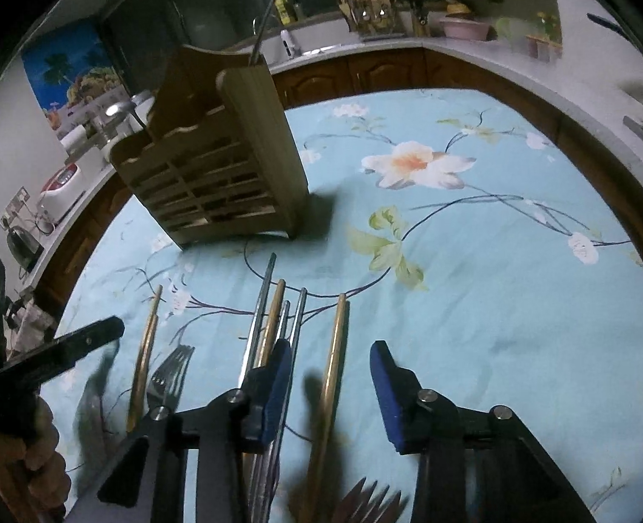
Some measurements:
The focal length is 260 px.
How far is pixel [260, 390] from me, looking through this camera?
about 3.2 inches
How far is pixel [481, 374] from me, looking through this camera?
about 4.4 inches
How far is pixel [295, 110] from me, looking through this camera?
about 18.1 inches
How far is pixel [116, 242] from me, looking through this camera?
about 14.2 inches
